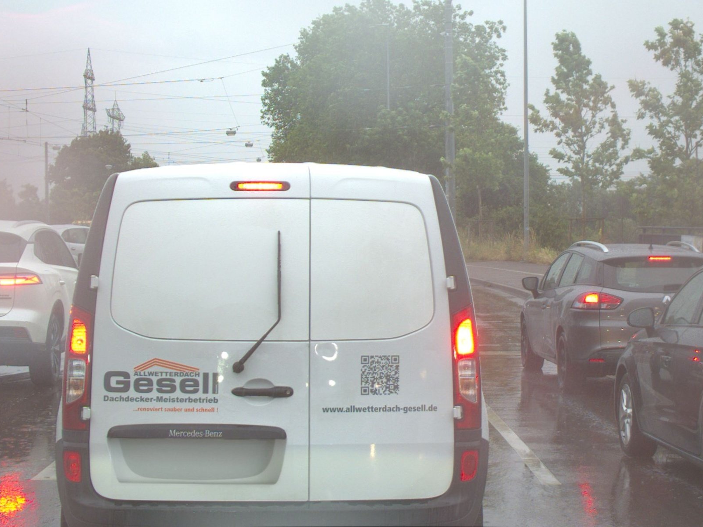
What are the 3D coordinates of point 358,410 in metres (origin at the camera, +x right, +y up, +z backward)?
(0.03, -0.56, -5.78)

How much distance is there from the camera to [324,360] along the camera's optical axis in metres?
5.76

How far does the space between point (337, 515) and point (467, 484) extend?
0.52 meters

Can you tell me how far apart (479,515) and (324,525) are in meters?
0.59

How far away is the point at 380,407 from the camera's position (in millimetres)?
5799

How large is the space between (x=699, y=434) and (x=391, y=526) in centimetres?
216

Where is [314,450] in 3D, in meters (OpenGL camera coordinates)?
(-0.14, -0.71, -5.76)

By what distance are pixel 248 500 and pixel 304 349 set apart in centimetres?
61

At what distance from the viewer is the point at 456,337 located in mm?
5845

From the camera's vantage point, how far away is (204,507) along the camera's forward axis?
5762mm

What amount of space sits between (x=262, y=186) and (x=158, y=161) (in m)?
0.41

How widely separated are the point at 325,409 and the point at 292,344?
28cm

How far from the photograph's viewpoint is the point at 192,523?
569cm

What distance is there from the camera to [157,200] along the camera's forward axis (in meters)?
5.89

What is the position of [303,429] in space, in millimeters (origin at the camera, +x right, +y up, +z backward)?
(-182, -634, -5787)

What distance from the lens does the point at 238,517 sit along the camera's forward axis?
18.7 feet

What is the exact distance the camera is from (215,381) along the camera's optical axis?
5.77 meters

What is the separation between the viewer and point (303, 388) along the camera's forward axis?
5789 mm
